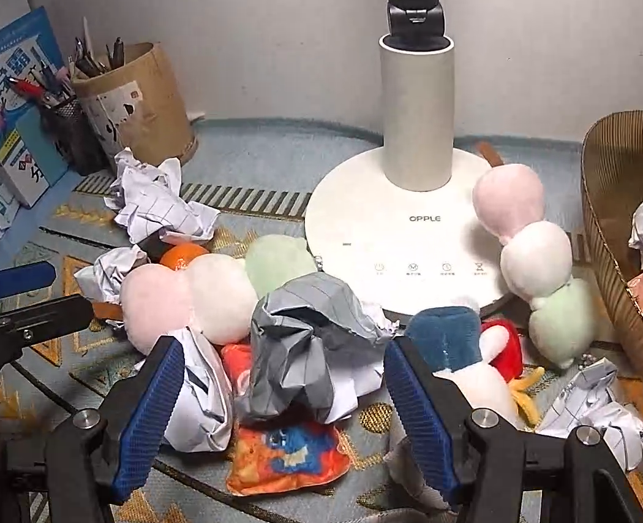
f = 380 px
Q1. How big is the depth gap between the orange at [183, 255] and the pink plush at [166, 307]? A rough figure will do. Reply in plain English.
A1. Estimated 0.04m.

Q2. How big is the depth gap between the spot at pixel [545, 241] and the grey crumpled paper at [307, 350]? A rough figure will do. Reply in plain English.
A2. Estimated 0.03m.

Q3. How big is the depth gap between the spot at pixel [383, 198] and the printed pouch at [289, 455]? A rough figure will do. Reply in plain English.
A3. Estimated 0.10m.

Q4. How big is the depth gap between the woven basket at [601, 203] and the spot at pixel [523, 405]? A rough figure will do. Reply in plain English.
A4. Estimated 0.05m.

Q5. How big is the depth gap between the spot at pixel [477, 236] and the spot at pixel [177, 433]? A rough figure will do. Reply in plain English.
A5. Estimated 0.08m.

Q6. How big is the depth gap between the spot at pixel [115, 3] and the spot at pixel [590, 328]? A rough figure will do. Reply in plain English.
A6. Estimated 0.12m.

